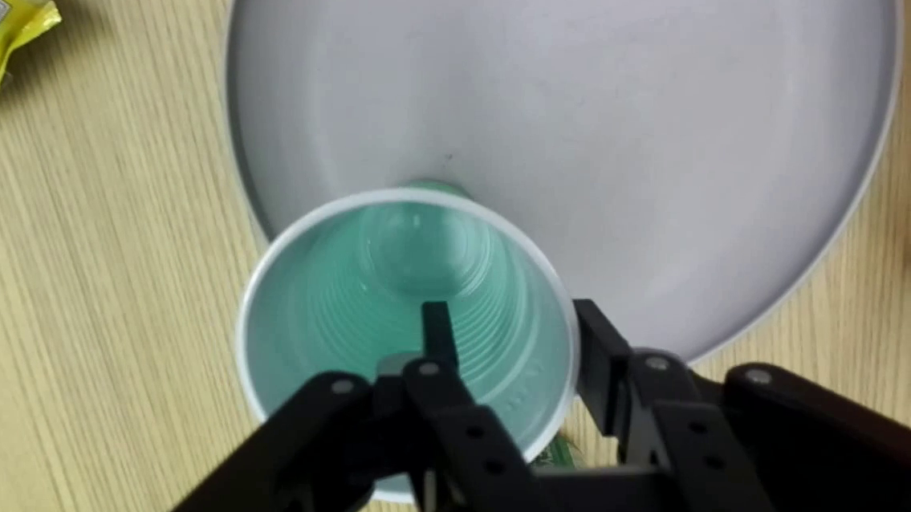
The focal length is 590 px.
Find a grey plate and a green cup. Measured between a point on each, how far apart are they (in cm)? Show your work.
Grey plate: at (659, 123), depth ≈ 25.0 cm
Green cup: at (392, 249), depth ≈ 25.5 cm
Difference across the image ≈ 12.5 cm
Depth difference = 25.5 - 25.0 = 0.5 cm
Total distance = √(difference across the image² + depth difference²) = √(12.5² + 0.5²) = 12.5 cm
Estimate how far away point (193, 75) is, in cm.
26.1
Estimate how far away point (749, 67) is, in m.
0.241
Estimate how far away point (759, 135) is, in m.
0.248
